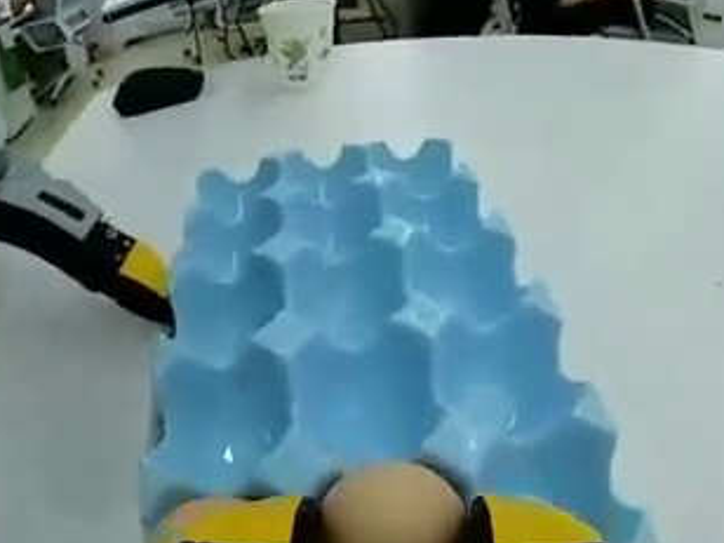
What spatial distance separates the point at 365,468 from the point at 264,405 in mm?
57

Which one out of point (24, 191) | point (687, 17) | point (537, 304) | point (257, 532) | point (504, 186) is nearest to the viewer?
point (257, 532)

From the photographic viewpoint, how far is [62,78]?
316.1 centimetres

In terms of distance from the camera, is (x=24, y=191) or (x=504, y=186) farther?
(x=504, y=186)

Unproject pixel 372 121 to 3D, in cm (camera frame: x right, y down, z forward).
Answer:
(0.8, -12.1, 38.7)

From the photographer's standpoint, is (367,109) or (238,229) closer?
(238,229)

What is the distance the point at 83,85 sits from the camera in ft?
10.698

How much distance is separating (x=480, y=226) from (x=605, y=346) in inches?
3.08

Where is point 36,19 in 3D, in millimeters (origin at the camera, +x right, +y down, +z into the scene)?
(-2321, -1751, 2605)

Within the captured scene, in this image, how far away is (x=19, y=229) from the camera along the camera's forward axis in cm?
19.2

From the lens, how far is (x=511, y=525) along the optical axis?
0.297ft

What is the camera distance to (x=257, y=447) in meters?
0.154

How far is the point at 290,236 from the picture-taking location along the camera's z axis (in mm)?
208

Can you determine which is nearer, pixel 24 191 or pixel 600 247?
pixel 24 191

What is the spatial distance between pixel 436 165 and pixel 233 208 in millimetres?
114

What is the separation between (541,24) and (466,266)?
2.191 m

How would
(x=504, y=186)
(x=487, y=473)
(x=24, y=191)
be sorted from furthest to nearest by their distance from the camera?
(x=504, y=186)
(x=24, y=191)
(x=487, y=473)

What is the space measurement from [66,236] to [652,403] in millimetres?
265

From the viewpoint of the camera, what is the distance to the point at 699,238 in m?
0.252

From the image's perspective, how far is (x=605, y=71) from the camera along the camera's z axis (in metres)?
0.483

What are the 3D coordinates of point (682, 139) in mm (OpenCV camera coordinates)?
(274, -114, 351)

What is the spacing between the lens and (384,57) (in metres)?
0.520

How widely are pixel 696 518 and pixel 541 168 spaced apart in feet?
0.806
